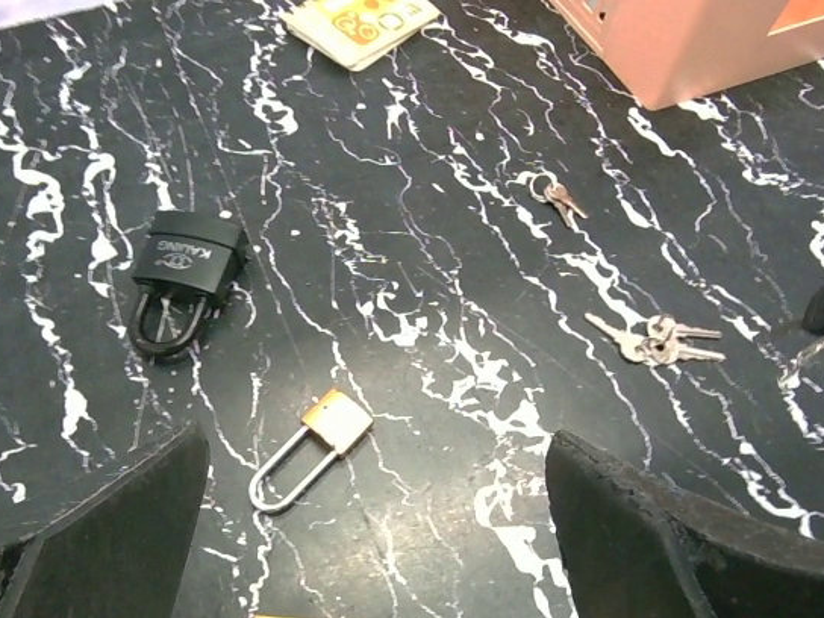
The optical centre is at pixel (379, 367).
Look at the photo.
Operator: Give the 3D coordinates of the key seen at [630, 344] relative to the camera origin, in cm, with the axis convention x right, y down, z forward.
Robot: (14.8, -1.4, 35.0)
